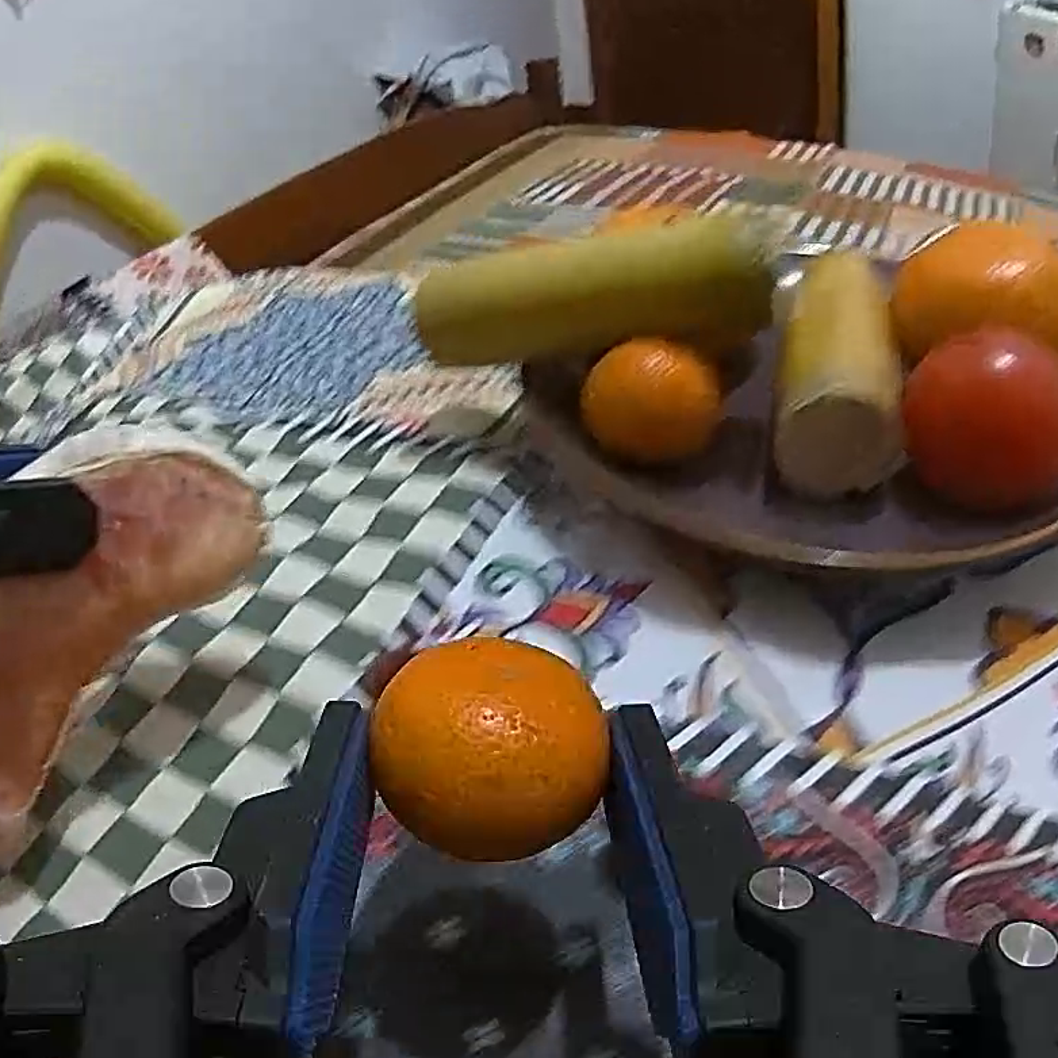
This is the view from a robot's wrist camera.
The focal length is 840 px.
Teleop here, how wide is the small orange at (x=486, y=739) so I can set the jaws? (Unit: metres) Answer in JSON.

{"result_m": 0.032}

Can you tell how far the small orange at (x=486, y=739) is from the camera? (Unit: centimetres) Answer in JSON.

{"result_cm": 10.4}

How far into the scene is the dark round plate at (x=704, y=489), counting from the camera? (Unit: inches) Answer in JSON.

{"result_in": 8.7}

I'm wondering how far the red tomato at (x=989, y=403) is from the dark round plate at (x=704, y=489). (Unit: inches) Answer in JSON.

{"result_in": 3.2}

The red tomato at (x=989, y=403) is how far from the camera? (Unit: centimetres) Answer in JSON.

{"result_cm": 17.7}

